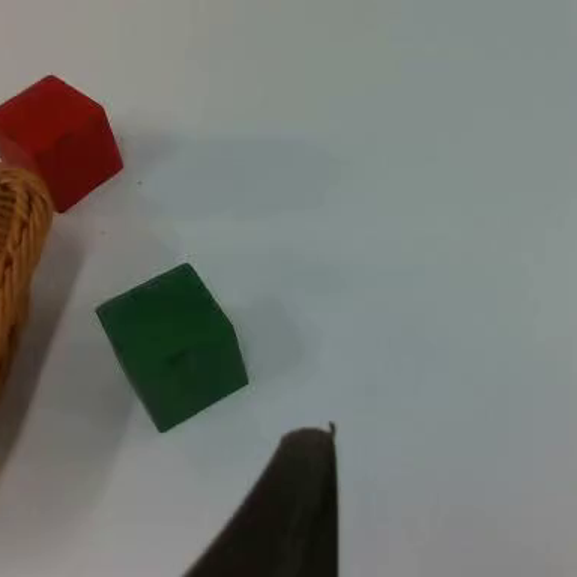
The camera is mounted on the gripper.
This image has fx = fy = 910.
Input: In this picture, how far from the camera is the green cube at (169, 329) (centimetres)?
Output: The green cube at (169, 329) appears at a camera distance of 42 centimetres.
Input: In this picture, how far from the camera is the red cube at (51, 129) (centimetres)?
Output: The red cube at (51, 129) appears at a camera distance of 51 centimetres.
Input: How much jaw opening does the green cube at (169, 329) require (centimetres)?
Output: The green cube at (169, 329) measures 5 centimetres across.
